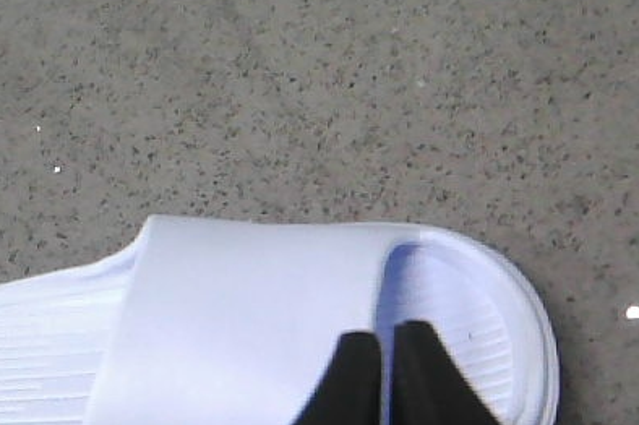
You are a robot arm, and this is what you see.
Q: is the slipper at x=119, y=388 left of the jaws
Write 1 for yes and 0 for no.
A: 1
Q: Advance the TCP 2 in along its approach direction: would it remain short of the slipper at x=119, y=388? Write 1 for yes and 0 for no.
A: 1
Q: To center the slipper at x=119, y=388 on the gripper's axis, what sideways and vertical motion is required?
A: left: 2.8 in, down: 2.4 in
